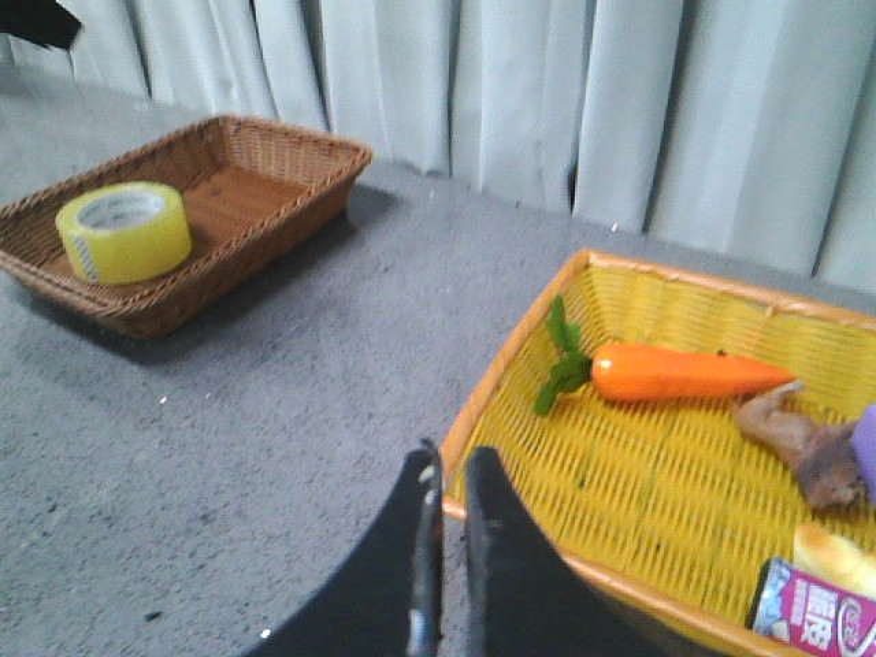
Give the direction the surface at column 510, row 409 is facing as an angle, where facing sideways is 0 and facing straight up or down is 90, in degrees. 28
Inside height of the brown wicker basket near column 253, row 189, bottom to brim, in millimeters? 58
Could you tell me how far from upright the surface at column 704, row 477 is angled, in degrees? 89
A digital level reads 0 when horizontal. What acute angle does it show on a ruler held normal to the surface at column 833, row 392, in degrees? 30
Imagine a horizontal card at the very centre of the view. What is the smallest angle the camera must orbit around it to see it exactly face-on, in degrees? 51
